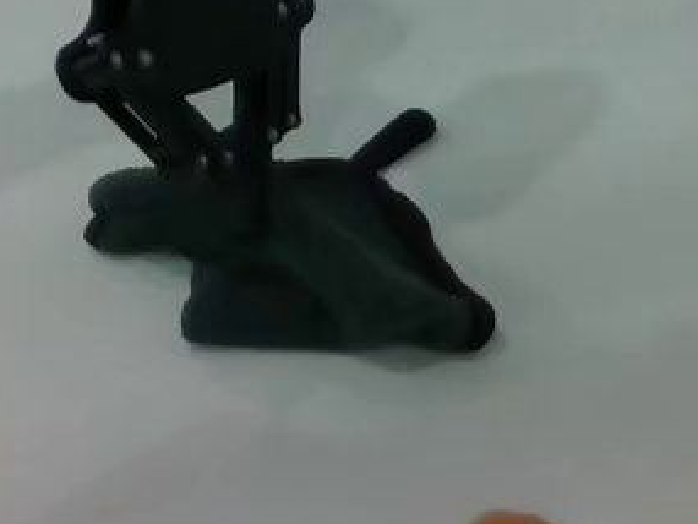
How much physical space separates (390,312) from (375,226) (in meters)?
0.03

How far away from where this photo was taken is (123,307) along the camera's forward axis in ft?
1.56

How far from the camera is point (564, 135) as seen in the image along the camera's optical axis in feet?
1.75

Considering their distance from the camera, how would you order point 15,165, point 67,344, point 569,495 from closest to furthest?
point 569,495, point 67,344, point 15,165

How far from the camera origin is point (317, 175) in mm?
477

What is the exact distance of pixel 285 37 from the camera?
0.41 meters

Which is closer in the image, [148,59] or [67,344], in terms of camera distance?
[148,59]

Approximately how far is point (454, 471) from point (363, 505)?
27 millimetres

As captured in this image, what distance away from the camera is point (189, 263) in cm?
48.8

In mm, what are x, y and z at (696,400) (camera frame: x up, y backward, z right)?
(-39, -423, 99)

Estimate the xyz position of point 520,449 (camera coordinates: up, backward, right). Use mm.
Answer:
(-52, -414, 48)

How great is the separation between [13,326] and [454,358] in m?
0.14

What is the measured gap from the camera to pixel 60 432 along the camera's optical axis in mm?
434

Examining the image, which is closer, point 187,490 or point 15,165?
point 187,490

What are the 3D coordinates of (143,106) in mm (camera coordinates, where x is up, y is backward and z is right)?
(44, -418, -58)

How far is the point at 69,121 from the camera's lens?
565mm

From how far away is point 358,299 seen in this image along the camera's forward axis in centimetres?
43.7

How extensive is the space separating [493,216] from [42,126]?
180mm

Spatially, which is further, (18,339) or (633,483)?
(18,339)

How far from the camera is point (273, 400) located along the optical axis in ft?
1.43

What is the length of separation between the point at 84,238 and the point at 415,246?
0.12 m

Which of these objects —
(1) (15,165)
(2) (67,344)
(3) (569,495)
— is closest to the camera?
(3) (569,495)
